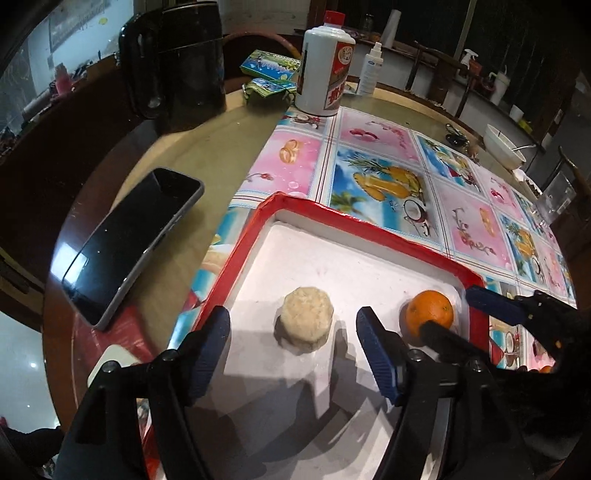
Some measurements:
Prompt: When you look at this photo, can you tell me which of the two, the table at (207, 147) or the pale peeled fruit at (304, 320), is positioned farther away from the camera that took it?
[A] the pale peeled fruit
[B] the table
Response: [B] the table

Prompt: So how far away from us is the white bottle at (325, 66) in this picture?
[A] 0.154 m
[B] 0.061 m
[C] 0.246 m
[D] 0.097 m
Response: [C] 0.246 m

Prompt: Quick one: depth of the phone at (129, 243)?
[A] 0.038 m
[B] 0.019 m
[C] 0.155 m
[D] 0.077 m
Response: [C] 0.155 m

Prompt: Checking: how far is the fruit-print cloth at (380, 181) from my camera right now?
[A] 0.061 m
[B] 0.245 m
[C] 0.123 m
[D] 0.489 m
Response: [B] 0.245 m

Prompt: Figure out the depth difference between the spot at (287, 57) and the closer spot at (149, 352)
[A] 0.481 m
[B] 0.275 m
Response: [B] 0.275 m

